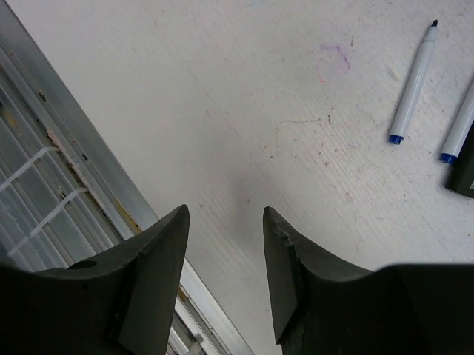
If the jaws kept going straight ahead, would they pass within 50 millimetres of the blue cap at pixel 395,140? No
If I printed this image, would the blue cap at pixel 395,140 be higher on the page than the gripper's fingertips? Yes
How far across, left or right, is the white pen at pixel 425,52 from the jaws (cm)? Right by 13.8 centimetres
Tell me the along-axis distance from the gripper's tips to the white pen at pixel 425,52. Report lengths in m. Approx. 0.117 metres
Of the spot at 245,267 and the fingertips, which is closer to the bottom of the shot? The spot at 245,267
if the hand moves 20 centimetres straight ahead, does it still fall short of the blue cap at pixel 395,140 No
